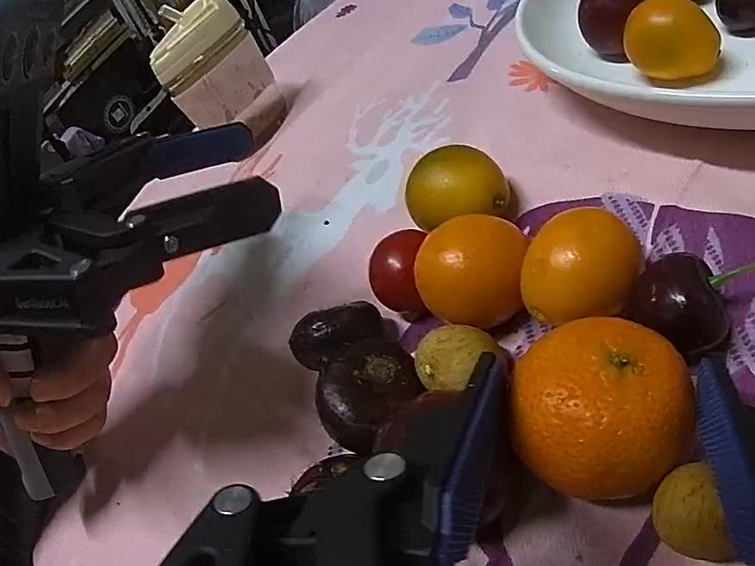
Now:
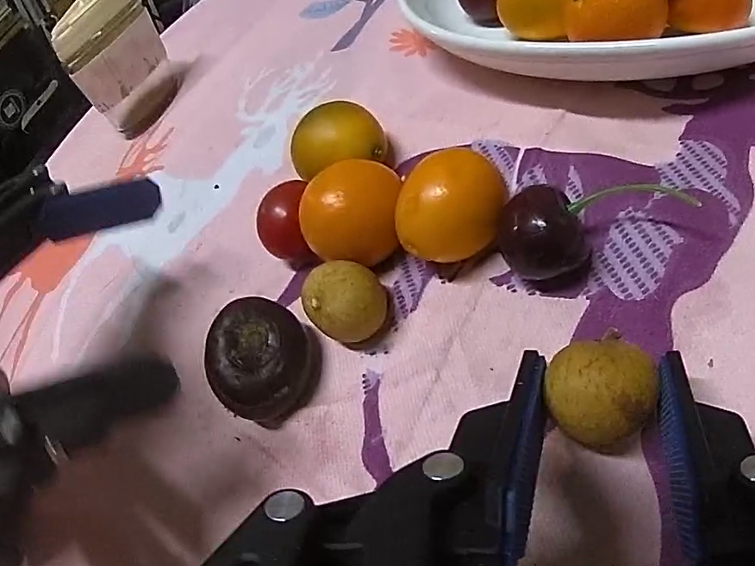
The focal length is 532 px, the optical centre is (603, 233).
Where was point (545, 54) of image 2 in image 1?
[681, 102]
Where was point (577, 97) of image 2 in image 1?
[713, 146]
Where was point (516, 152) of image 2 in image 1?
[650, 208]
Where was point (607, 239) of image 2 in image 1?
[748, 312]
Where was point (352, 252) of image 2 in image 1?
[471, 314]
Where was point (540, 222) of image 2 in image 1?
[680, 298]
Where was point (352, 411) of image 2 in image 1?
hidden
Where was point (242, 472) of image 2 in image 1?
hidden
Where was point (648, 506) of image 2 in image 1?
out of view
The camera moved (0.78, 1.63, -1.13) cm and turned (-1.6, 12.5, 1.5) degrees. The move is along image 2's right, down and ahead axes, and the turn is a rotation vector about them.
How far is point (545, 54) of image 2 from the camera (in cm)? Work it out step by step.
Match in image 1: (681, 102)
Lens distortion: too large to triangulate
Depth ~ 18.2 cm
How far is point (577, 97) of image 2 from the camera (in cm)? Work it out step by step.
Match in image 1: (713, 146)
Lens distortion: small
Without the rotation = (713, 146) rotated by (1.6, -12.5, -1.5) degrees = (593, 131)
Parallax in y = 131 - 97 = 34 px
Pixels from centre = 131 - 233 = -102 px
Depth = (focal length * move down - pixels from centre * move ahead) / parallax = (532 * 1.63 - (-102) * (-1.13)) / 34 = (867.16 - 115.26) / 34 = 751.9 / 34 = 22.1 cm
